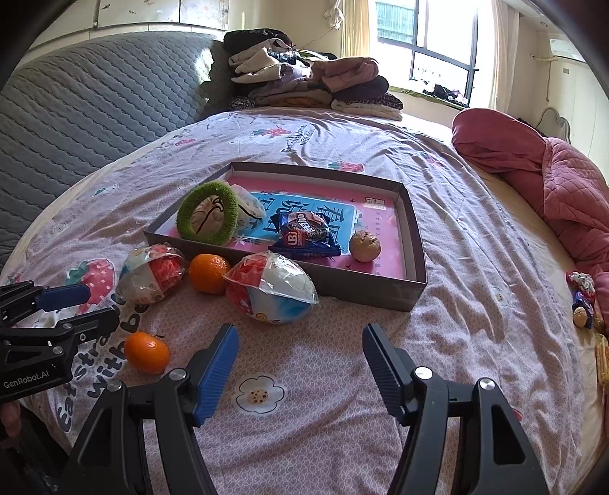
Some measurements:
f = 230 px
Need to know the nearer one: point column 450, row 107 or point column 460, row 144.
point column 460, row 144
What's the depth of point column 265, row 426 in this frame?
12.9 cm
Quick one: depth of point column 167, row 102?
70.8 cm
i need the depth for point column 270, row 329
17.7 cm
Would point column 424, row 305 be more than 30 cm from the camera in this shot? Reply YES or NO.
NO
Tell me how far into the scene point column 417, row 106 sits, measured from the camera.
199.4 cm
